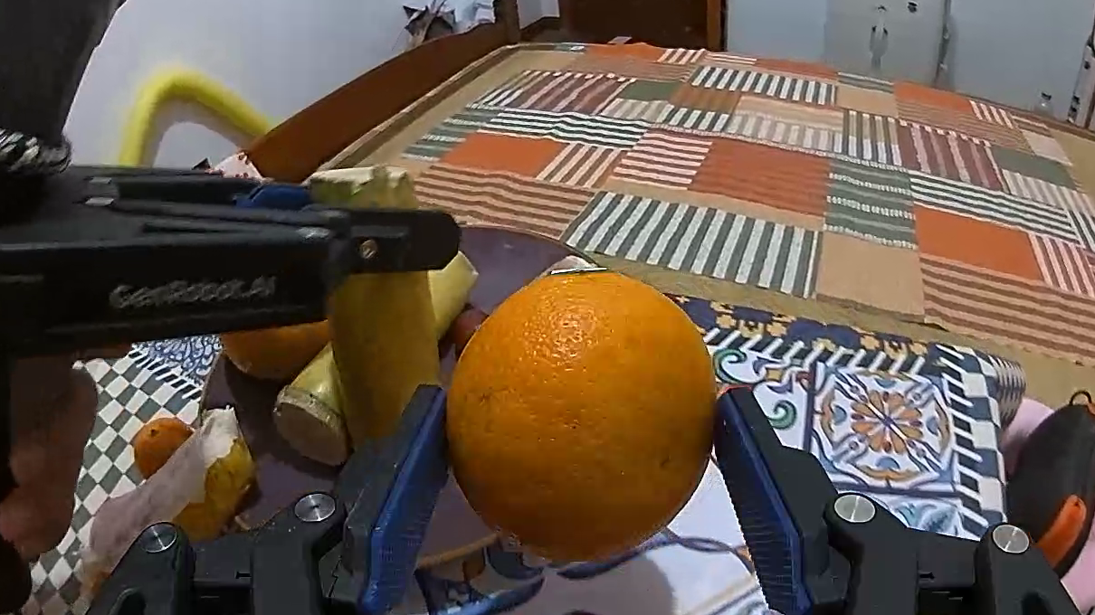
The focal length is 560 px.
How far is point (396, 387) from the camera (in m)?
0.165
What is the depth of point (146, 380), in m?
0.243
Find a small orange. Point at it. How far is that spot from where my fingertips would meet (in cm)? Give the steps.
Where the fingertips would meet: at (582, 418), depth ≈ 12.9 cm
Small orange: at (583, 392), depth ≈ 9.4 cm
Forward = object depth − fingertip depth = 9.4 − 12.9 = -3.5 cm
Right of the fingertips ≈ 0.0 cm
Down from the fingertips ≈ -1.5 cm
Straight-line distance = √(forward² + right² + down²) = √((-3.5)² + 0.0² + (-1.5)²) = 3.8 cm
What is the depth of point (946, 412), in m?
0.194
